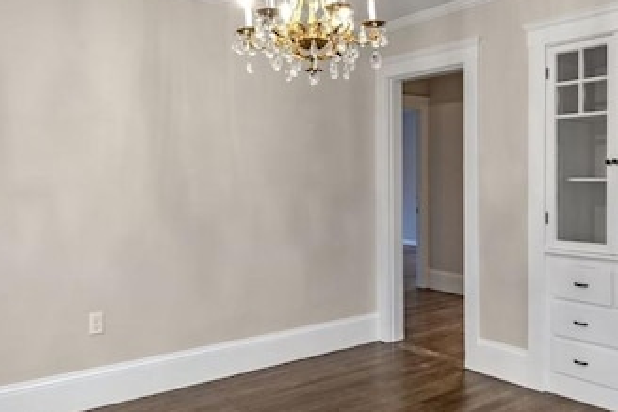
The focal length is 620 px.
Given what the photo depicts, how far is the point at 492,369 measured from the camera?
4.03m

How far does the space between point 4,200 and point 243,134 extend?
4.92 feet

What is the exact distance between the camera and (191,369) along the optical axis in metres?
4.12

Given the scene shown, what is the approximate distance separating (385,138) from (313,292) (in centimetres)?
134

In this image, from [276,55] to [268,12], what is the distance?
0.37m

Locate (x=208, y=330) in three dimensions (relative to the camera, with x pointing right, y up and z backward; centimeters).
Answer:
(-65, -82, -421)

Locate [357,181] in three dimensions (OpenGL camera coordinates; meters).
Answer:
(0.39, 0.20, -4.88)

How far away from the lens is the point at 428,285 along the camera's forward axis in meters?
7.25

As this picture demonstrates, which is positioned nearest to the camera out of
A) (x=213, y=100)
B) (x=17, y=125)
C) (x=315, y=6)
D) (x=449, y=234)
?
(x=315, y=6)

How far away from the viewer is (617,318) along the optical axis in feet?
10.9

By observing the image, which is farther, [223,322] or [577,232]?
[223,322]

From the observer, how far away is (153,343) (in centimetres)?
401

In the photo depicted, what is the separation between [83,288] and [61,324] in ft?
0.75

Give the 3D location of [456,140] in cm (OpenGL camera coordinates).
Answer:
(169, 75, -684)

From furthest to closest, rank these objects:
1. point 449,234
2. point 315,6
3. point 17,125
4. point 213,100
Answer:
1. point 449,234
2. point 213,100
3. point 17,125
4. point 315,6

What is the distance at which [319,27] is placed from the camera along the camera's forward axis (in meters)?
2.38

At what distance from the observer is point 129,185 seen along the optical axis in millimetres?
3888

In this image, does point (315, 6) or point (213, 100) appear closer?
point (315, 6)

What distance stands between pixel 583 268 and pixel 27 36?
3.40m

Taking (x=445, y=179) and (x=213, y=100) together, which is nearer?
(x=213, y=100)

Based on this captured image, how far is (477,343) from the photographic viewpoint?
415 centimetres

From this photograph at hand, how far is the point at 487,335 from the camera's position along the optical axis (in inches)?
161

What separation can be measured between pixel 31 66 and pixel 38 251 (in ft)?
3.36
